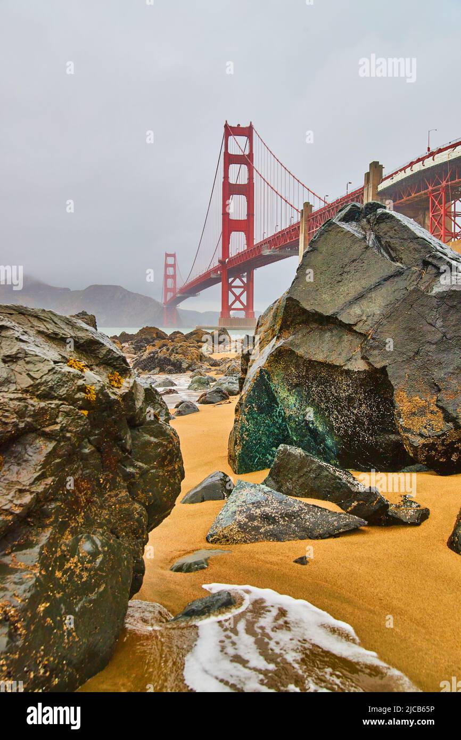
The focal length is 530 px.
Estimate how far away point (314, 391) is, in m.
3.757
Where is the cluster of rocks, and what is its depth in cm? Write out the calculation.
Pixel: (338, 489)
Opposite edges: (273, 464), (424, 520)
Size in pixels = √((424 - 273)² + (520 - 464)²) = 161 px
Physical size ≈ 91.0 cm
Depth = focal length · physical size / size in pixels = 530 · 91.0 / 161 = 299.6 cm
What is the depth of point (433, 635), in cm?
187.1
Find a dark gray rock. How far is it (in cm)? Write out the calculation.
Pixel: (274, 519)
Opposite edges: (218, 516), (364, 521)
Size in pixels = √((364 - 218)² + (521 - 516)²) = 146 px
Physical size ≈ 74.3 cm
Depth = focal length · physical size / size in pixels = 530 · 74.3 / 146 = 269.7 cm
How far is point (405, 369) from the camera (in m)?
3.399
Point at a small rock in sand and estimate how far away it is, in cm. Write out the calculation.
Pixel: (210, 489)
Opposite edges: (181, 502), (231, 479)
Size in pixels = √((231 - 181)² + (502 - 479)²) = 55 px
Physical size ≈ 35.7 cm
Depth = focal length · physical size / size in pixels = 530 · 35.7 / 55 = 344.0 cm
